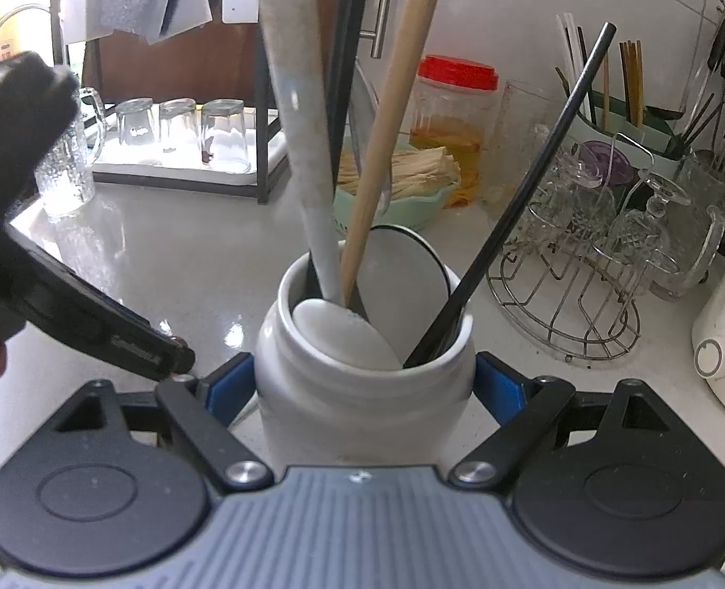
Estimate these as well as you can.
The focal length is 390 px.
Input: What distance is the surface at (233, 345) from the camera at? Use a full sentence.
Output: Along the camera's viewing axis, the surface at (233, 345) is 266 mm out.
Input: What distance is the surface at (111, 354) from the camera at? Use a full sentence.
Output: Along the camera's viewing axis, the surface at (111, 354) is 130 mm out.
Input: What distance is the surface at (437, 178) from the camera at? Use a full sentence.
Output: Along the camera's viewing axis, the surface at (437, 178) is 323 mm out.
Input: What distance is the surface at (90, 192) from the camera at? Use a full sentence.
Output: Along the camera's viewing axis, the surface at (90, 192) is 385 mm out.
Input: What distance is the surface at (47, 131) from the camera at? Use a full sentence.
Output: Along the camera's viewing axis, the surface at (47, 131) is 84 mm out.
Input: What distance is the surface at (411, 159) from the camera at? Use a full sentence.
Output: Along the camera's viewing axis, the surface at (411, 159) is 336 mm out.
